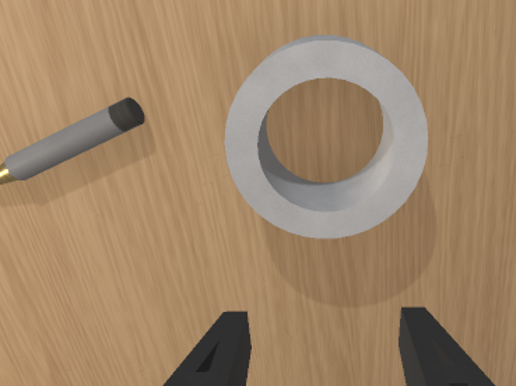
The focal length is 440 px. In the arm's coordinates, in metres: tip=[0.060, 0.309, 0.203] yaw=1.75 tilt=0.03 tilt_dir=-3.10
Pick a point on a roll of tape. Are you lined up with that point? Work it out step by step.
Roll of tape: pixel (339, 197)
Going straight down, the gripper lands at: (318, 106)
Error right in the picture ≈ 0.012 m
Error up in the picture ≈ -0.051 m
Picture right, in the arm's axes = (cos(yaw), sin(yaw)) = (cos(1.75), sin(1.75)) = (-0.178, 0.984)
Picture up, in the arm's axes = (-sin(yaw), cos(yaw)) = (-0.984, -0.178)
Move = error right × picture right + error up × picture up = 0.012 × (-0.178, 0.984) + (-0.051) × (-0.984, -0.178) = (0.048, 0.021) m
Target = tip + move = (0.060, 0.309) + (0.048, 0.021) = (0.108, 0.330) m
Length of the move = √(0.048² + 0.021²) = 0.052 m
Lined up (within 0.02 m)? 0.052 ≥ 0.02, so no
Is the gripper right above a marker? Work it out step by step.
Marker: pixel (66, 144)
Going straight down, the gripper lands at: (318, 106)
Error right in the picture ≈ -0.154 m
Error up in the picture ≈ -0.016 m
Picture right, in the arm's axes = (cos(yaw), sin(yaw)) = (cos(1.75), sin(1.75)) = (-0.178, 0.984)
Picture up, in the arm's axes = (-sin(yaw), cos(yaw)) = (-0.984, -0.178)
Move = error right × picture right + error up × picture up = -0.154 × (-0.178, 0.984) + (-0.016) × (-0.984, -0.178) = (0.043, -0.149) m
Target = tip + move = (0.060, 0.309) + (0.043, -0.149) = (0.103, 0.160) m
Length of the move = √(0.043² + (-0.149)²) = 0.155 m
Lined up (within 0.02 m)? 0.155 ≥ 0.02, so no
